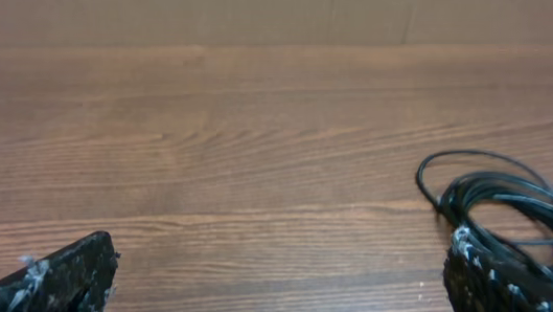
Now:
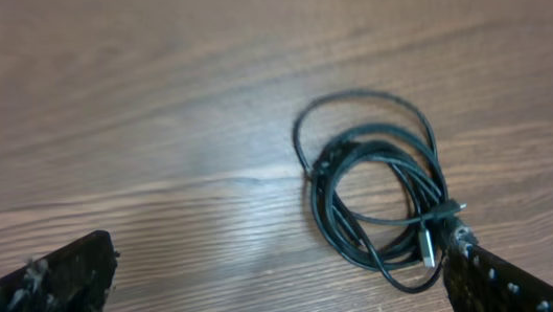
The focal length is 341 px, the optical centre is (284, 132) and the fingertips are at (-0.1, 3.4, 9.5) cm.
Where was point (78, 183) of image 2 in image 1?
[248, 201]
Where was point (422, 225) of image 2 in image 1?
out of view
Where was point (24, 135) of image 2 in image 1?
[213, 171]
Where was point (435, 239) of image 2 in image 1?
out of view
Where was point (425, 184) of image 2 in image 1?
out of view
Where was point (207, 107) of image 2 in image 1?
[344, 161]
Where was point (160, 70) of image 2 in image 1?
[307, 141]
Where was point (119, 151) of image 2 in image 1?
[280, 183]
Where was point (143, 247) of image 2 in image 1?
[299, 250]
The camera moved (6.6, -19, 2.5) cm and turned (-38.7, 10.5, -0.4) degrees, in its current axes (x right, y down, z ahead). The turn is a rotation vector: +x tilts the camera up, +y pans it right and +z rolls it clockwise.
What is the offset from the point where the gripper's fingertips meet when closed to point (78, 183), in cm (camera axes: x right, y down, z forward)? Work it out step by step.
Same point in image 1: (248, 201)
Lens distortion: small
With the camera's turn undone = (248, 201) rotated by (38.7, -10.5, 0.4) degrees = (173, -47)
Shift in y = -47 - 183 = -230 px
Pixels from centre = -47 - 132 = -179 px
Depth = (focal length * move down - pixels from centre * move ahead) / shift = (341 * (-19) - (-179) * 2.5) / (-230) = (-6479 - (-447.5)) / (-230) = -6031.5 / (-230) = 26.2 cm
Right of the camera ≈ -16.0 cm
Down from the camera ≈ 4.0 cm
From the fingertips = (right, down, depth) - fingertips = (-16.0, 4.0, 26.2) - (-0.1, 3.4, 9.5) = (-15.9, 0.6, 16.7) cm
Would the fingertips close on that exact spot? no
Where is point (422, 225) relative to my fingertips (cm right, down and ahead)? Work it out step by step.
Same point in image 1: out of view, so can't triangulate
Depth ≈ 28.8 cm
Right of the camera ≈ 11.8 cm
Down from the camera ≈ 7.9 cm
From the fingertips = (right, down, depth) - fingertips = (11.8, 7.9, 28.8) - (-0.1, 3.4, 9.5) = (11.9, 4.5, 19.3) cm
Would the fingertips close on that exact spot? no
